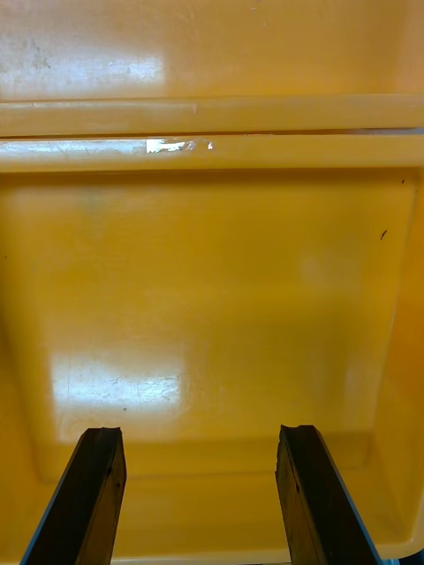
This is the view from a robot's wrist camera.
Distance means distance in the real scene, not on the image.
(1) What is the distance between the spot at column 154, row 404 and the spot at column 43, row 307, measured point to point?
Solution: 11.9 cm.
(2) From where the camera is, is the spot at column 392, row 274 the more distant one compared to the spot at column 291, row 16?
Solution: Yes.
(3) How far is the spot at column 392, row 274 located from the spot at column 291, row 16?
Solution: 18.6 cm.
(4) Between the spot at column 208, row 325 and the spot at column 121, row 152, what's the distance?
Solution: 14.8 cm.
(5) Say the depth of the spot at column 43, row 307.
Solution: 25.8 cm.
